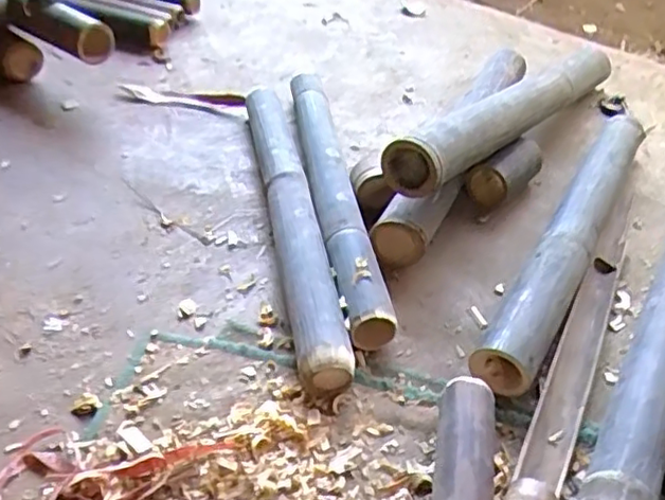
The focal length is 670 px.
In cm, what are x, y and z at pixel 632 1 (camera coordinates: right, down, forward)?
(102.2, -84.5, 227.4)

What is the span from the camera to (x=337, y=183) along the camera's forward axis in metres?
0.96

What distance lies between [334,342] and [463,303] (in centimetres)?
22.0

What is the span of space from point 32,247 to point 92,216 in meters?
0.09

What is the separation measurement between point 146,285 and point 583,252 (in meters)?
0.58

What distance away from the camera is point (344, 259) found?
33.40 inches

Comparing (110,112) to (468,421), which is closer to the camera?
(468,421)

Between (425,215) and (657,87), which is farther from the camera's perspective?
(657,87)

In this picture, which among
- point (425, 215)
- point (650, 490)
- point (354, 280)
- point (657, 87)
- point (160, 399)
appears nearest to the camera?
point (650, 490)

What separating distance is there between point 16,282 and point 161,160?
0.33 metres

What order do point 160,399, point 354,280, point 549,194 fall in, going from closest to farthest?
point 160,399 < point 354,280 < point 549,194

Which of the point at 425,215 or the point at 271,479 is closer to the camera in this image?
the point at 271,479

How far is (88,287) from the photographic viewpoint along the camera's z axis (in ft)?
2.81

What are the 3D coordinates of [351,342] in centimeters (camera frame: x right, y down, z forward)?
(2.1, 10.6, 76.5)

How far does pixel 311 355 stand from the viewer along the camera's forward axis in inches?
28.60

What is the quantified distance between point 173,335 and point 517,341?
404 mm

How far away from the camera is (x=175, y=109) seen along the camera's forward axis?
4.005ft

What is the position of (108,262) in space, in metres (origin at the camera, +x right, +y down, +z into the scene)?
(-0.301, 0.016, 0.896)

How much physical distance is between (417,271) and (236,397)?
324 mm

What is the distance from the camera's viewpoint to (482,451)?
2.111ft

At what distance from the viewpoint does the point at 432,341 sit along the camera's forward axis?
2.734 ft

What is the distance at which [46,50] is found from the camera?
3.898 ft

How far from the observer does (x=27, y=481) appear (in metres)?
0.65
